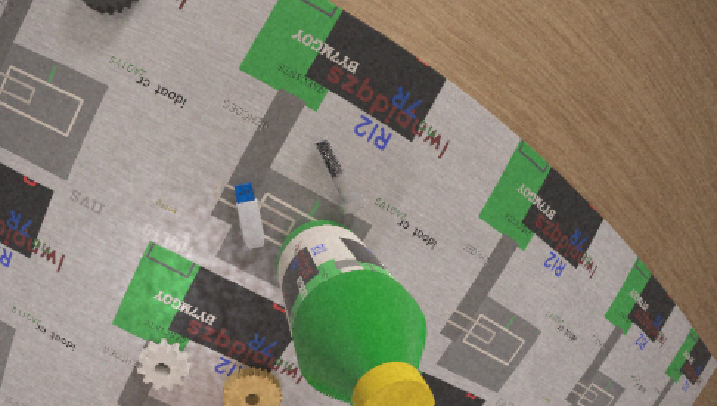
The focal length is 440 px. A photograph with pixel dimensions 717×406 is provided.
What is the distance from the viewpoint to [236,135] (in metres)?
0.279

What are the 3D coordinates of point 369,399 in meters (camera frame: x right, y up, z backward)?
(0.006, -0.070, -0.147)

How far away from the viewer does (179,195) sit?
27.6 centimetres

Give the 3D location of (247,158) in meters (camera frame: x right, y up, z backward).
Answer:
(-0.073, 0.030, -0.284)

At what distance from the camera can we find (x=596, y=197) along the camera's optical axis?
1.340 meters

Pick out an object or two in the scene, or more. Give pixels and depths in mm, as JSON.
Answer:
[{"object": "bolt", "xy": [340, 179], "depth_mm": 289}, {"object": "USB stick", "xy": [248, 216], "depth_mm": 282}, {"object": "bottle", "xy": [354, 329], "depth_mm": 177}, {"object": "gear", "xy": [161, 372], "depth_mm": 288}]

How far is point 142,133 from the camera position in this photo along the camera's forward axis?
0.859 ft

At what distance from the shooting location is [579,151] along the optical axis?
128.4 centimetres

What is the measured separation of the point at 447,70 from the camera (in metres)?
1.120

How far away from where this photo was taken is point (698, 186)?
150.8cm

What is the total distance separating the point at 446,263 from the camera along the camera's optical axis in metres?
0.339
